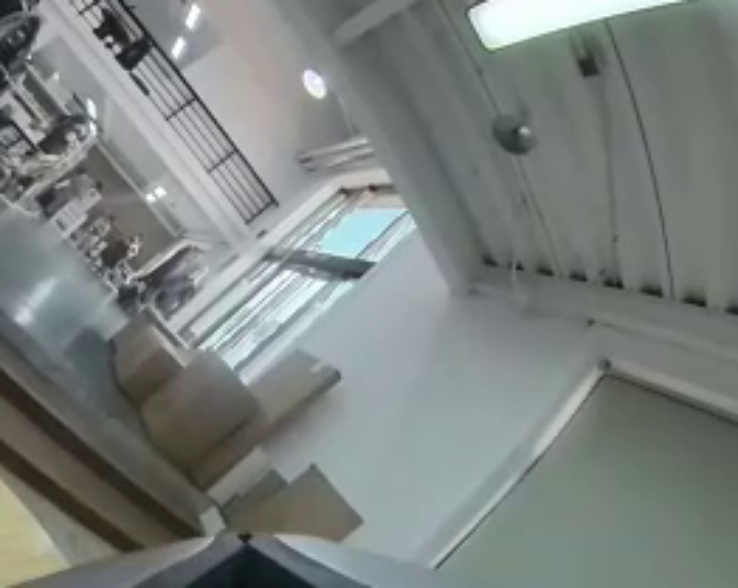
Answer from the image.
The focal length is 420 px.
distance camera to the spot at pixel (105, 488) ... 1.6 m.
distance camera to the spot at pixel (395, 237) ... 4.1 m.
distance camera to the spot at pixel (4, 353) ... 1.5 m.
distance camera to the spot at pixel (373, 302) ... 3.5 m.
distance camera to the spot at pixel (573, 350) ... 2.4 m.
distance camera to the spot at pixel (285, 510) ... 2.2 m.
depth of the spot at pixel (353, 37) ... 2.1 m.
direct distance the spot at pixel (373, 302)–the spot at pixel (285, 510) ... 1.8 m.
